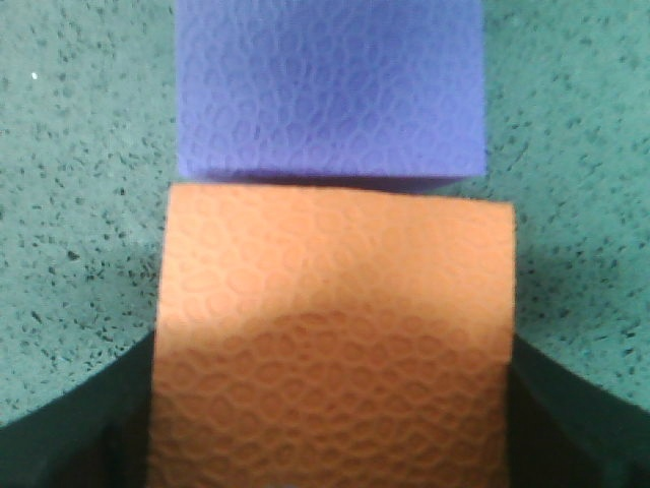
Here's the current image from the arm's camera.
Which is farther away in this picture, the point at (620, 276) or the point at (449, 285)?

point at (620, 276)

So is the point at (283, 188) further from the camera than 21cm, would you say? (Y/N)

N.

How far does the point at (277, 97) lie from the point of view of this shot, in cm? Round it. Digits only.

10

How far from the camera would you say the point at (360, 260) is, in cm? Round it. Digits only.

9

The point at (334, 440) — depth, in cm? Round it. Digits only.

8

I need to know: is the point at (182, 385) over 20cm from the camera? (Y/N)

N.

